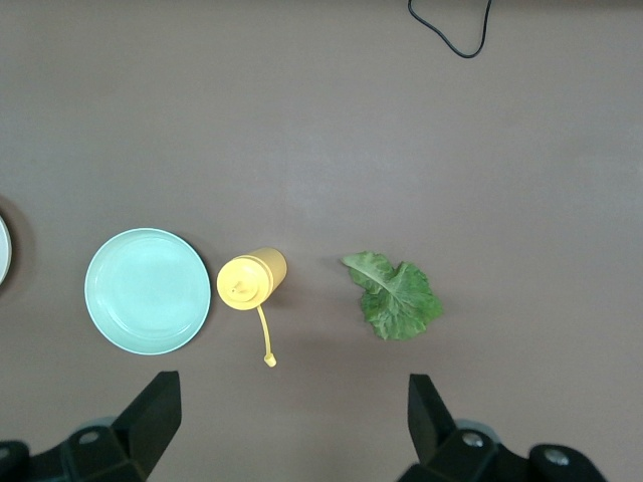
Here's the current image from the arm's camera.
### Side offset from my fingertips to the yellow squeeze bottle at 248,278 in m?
0.073 left

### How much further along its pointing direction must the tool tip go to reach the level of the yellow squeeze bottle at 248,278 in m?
0.283

